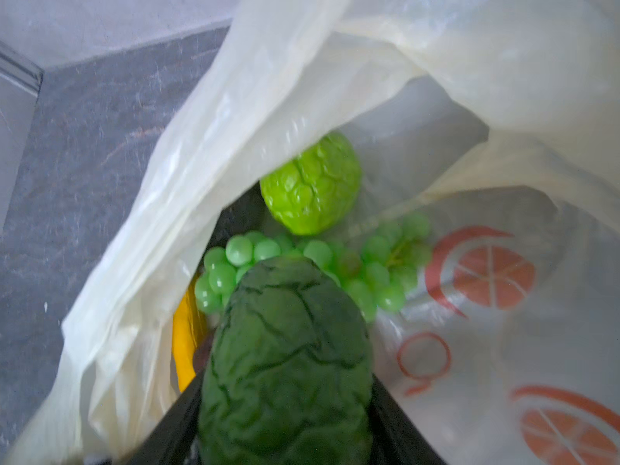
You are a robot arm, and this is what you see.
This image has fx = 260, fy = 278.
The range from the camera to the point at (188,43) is 30.3 cm.
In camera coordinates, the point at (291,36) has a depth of 6.7 cm.
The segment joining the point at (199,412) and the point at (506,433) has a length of 19.0 cm.
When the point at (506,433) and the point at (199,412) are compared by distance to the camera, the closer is the point at (199,412).
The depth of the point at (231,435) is 5.8 cm.
